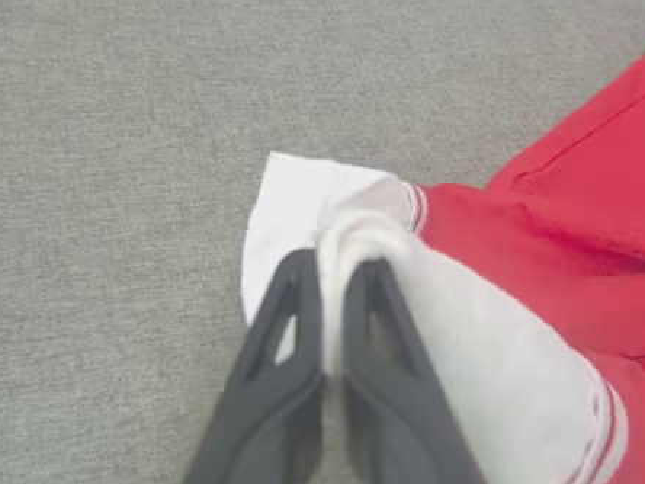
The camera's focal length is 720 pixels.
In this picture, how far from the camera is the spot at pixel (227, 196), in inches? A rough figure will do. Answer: 10 inches, roughly.
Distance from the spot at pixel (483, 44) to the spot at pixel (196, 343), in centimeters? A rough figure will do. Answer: Around 22 centimeters, point to point.
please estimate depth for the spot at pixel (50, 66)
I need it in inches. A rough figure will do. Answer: Its depth is about 11 inches.
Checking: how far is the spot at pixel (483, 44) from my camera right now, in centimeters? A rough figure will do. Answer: About 35 centimeters.
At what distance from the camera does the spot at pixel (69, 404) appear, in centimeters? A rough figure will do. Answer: 21 centimeters.
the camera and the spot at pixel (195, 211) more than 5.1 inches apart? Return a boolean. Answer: True
